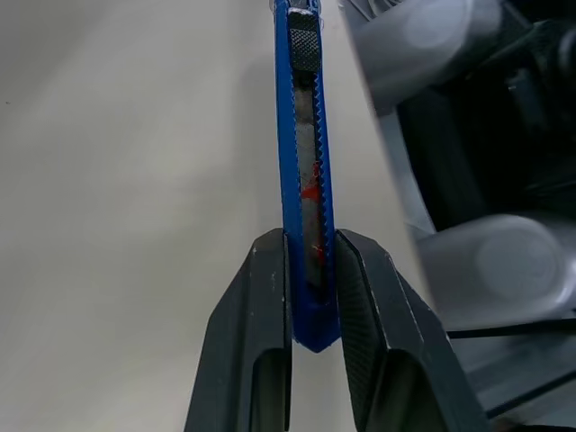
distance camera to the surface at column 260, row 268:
0.074 meters
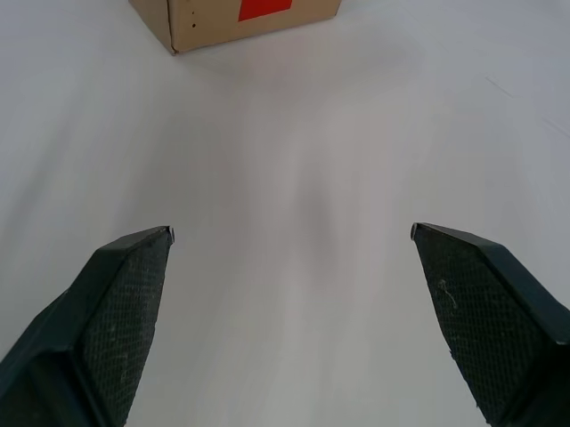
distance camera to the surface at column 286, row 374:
0.141 meters
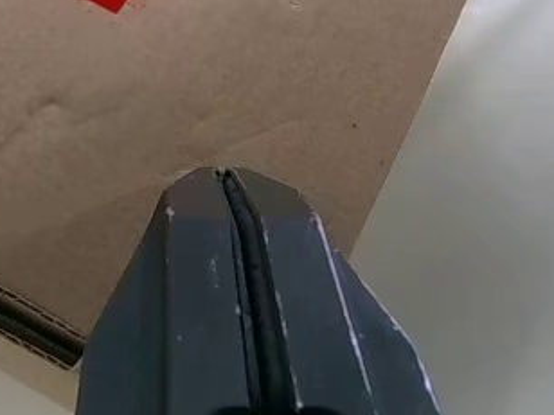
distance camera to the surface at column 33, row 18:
0.106 meters
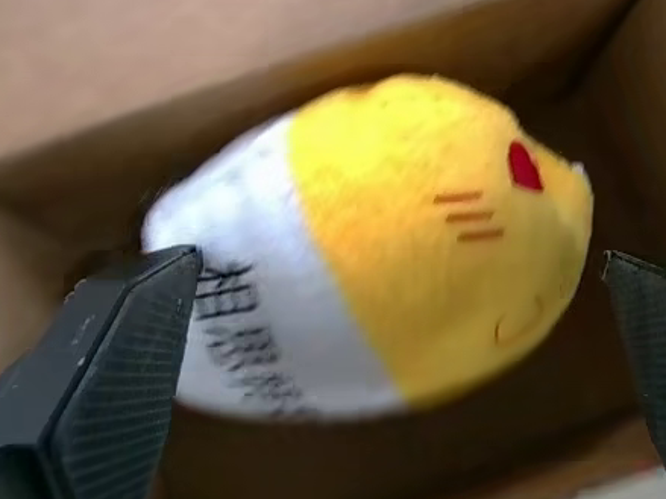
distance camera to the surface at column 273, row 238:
0.105 meters
